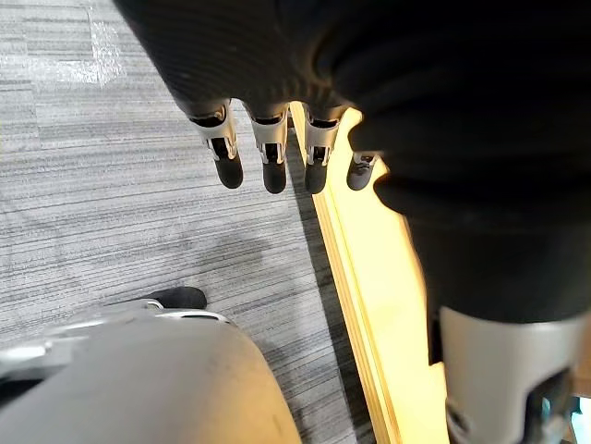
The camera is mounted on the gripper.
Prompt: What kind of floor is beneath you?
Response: A grey floor with thin streaky lines

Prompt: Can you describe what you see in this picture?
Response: I see a black and silver robotic hand with several fingers above a grey, streaked floor, next to a brightly lit yellowish surface with a straight edge.

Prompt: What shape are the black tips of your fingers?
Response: Rounded, like short cylinders

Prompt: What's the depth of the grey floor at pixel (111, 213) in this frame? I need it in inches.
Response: It's about 21.2 in away.

